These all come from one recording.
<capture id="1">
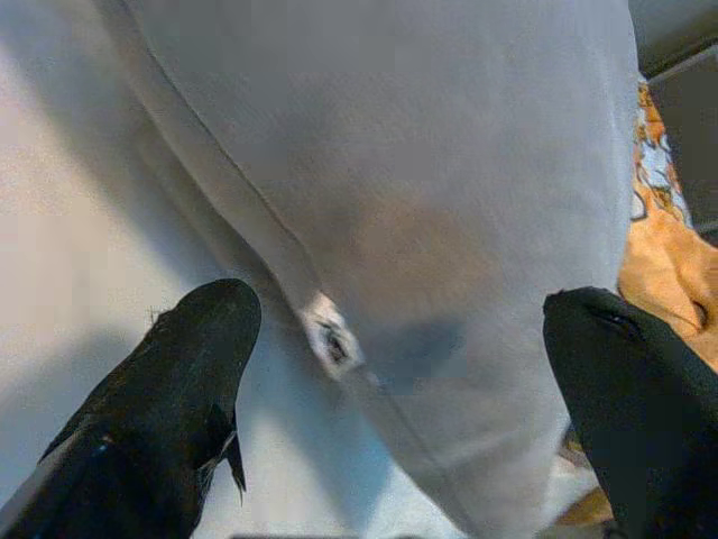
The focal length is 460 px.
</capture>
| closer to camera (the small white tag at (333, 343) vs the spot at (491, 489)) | The small white tag at (333, 343) |
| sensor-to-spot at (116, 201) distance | 180 millimeters |
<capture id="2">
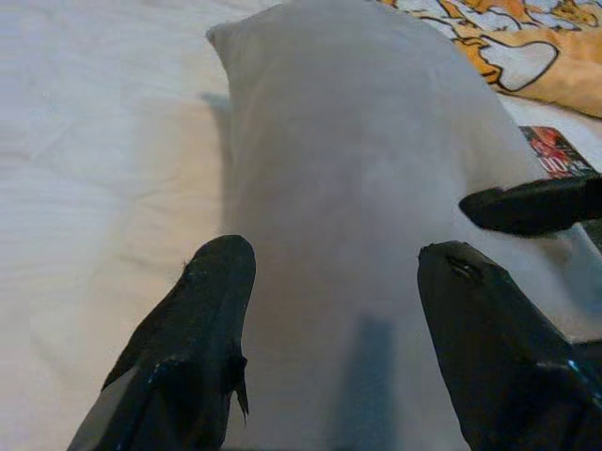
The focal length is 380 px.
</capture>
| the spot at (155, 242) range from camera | 305 millimeters |
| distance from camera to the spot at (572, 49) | 619 millimeters |
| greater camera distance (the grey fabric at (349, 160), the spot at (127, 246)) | The spot at (127, 246) |
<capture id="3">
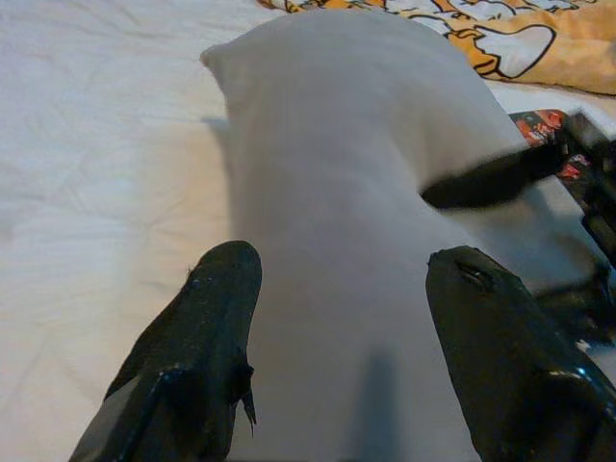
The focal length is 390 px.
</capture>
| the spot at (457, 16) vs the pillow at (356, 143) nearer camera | The pillow at (356, 143) |
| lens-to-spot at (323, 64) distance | 268 millimeters |
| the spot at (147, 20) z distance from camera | 626 millimeters |
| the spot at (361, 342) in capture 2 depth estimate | 139 millimeters |
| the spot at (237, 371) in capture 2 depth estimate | 73 millimeters |
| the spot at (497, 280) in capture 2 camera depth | 74 millimeters |
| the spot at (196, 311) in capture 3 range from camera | 69 millimeters |
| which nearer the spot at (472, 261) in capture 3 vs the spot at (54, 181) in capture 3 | The spot at (472, 261) in capture 3 |
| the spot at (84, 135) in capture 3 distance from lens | 418 millimeters |
